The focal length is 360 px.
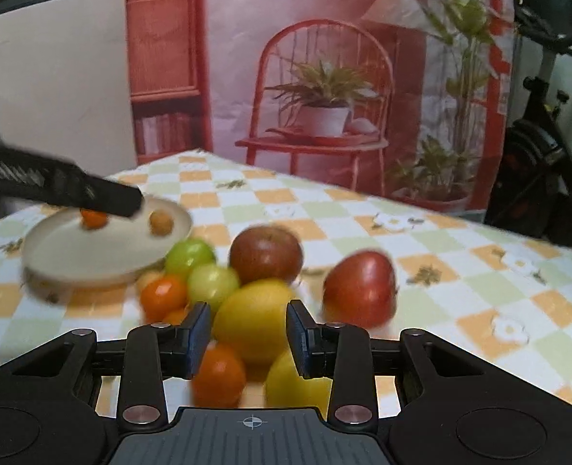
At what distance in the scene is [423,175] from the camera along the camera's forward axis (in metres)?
1.139

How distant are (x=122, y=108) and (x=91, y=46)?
25.8 centimetres

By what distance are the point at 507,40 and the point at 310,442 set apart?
1405mm

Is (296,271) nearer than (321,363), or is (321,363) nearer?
(321,363)

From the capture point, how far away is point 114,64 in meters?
1.028

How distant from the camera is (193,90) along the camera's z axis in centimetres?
86.4

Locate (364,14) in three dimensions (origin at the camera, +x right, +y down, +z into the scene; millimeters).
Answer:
(234, -605, 862)

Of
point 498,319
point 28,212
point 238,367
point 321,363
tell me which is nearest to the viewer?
point 321,363

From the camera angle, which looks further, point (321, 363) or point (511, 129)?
point (511, 129)

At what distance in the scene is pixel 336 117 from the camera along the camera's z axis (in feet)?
3.245

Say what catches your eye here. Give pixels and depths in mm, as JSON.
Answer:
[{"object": "yellow citrus", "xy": [253, 316], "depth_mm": 227}, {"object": "plate", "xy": [72, 258], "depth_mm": 337}, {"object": "checked cloth", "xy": [507, 297], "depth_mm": 319}]

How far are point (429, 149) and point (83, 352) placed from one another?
1.190 metres

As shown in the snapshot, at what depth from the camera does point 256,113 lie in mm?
937

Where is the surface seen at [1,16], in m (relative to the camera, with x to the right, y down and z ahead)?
(-1.007, -0.791, 0.819)

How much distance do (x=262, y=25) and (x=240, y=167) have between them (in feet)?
1.485

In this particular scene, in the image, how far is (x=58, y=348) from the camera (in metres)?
0.074

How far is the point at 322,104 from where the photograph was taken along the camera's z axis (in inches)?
37.94

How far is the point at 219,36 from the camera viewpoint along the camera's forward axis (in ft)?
2.674
